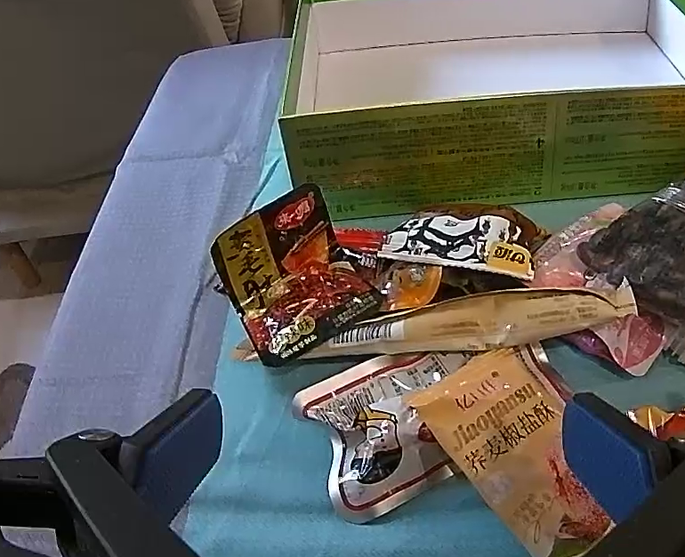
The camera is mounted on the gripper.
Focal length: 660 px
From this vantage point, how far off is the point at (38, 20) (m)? 0.622 metres
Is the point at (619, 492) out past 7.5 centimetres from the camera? yes
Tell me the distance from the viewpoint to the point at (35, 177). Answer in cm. 95.4 centimetres
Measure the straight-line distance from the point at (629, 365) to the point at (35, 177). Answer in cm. 93.6 centimetres
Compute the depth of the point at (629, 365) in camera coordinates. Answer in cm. 25.8 centimetres
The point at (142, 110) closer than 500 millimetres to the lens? no
